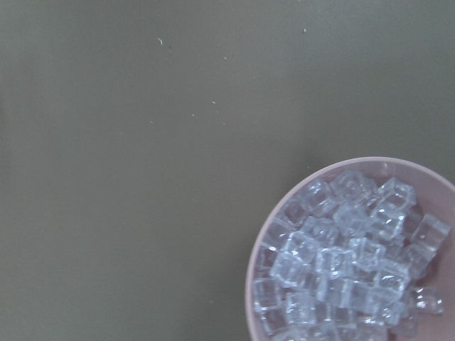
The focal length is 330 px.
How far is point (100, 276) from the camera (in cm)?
32.6
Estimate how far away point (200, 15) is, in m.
0.350
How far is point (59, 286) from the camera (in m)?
0.322
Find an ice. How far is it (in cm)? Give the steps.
Pixel: (266, 289)
Edges: (264, 278), (267, 309)
Apparent size = √((267 − 264)² + (309 − 278)²) = 31 px
True size ≈ 2.4 cm
Depth = focal length × true size ÷ apparent size = 330 × 2.4 ÷ 31 = 25.5 cm
